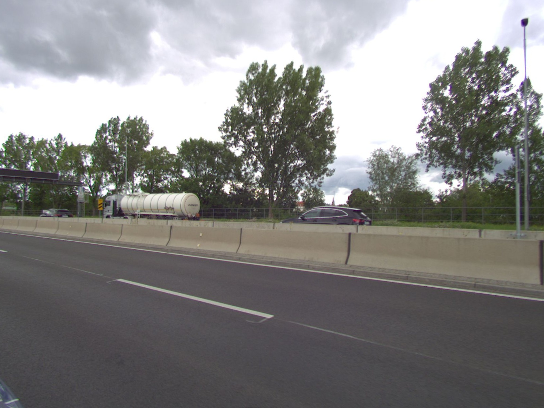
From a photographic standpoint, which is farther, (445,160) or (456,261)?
(445,160)

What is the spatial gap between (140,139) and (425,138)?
42.9m

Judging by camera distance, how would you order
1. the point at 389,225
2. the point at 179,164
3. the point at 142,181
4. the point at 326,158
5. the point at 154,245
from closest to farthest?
the point at 154,245
the point at 389,225
the point at 326,158
the point at 179,164
the point at 142,181

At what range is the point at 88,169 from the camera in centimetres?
6193

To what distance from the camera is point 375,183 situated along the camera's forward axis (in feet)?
118

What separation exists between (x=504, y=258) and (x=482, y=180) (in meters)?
28.4

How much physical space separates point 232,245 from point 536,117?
32.1 meters

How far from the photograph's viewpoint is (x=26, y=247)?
12928mm

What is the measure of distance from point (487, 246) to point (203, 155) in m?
41.2

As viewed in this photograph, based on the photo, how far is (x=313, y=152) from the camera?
3443 centimetres

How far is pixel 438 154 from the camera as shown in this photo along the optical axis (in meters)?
30.3

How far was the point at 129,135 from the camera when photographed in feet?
172

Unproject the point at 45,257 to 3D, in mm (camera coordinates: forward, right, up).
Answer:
(9865, -6824, -1580)

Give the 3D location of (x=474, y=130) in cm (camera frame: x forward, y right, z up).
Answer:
(2581, 1484, 528)

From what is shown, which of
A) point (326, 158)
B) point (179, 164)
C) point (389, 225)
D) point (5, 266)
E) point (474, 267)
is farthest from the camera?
point (179, 164)

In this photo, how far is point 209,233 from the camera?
11073 millimetres

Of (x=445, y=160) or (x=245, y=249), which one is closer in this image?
(x=245, y=249)

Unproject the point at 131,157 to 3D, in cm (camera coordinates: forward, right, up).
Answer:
(5333, -2257, 722)

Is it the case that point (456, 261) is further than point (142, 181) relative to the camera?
No

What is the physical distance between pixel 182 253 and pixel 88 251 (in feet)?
12.1

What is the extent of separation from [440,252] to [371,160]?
3160cm

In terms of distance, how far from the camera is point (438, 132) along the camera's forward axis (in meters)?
30.7

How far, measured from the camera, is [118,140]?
2340 inches
